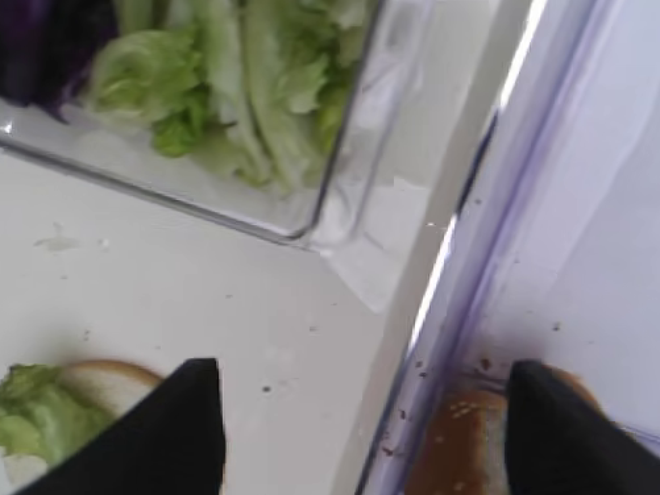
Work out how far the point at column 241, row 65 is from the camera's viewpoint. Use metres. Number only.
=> 0.199
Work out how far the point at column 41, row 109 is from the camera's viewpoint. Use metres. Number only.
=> 0.221
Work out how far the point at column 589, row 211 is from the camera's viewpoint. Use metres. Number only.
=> 0.222
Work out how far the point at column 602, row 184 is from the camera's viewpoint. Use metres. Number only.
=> 0.218
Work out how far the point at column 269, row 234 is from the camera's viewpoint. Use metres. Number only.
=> 0.197
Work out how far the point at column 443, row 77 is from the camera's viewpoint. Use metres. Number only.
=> 0.216
